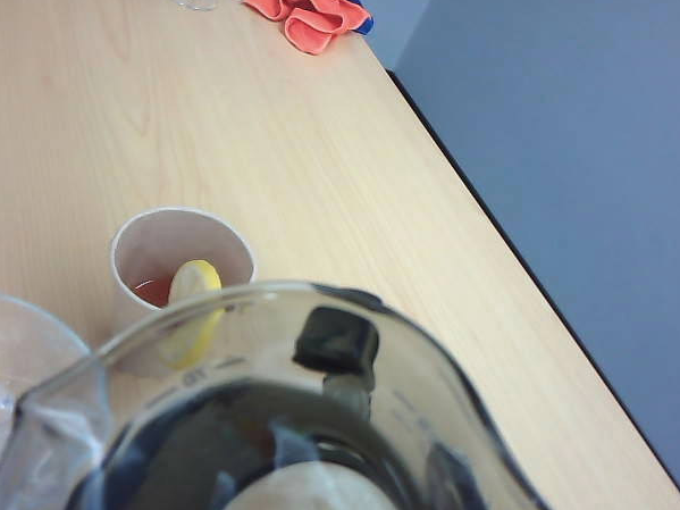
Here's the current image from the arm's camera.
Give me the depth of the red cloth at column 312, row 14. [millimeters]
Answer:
Approx. 719 mm.
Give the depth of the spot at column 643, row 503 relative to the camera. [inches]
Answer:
Approx. 17 in.
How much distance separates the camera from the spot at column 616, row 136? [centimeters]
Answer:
Approx. 150 cm.
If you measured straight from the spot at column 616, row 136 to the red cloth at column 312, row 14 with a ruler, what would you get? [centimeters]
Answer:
Approx. 115 cm.
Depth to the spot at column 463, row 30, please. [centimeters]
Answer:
Approx. 205 cm.
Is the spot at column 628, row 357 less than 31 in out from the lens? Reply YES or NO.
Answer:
NO.
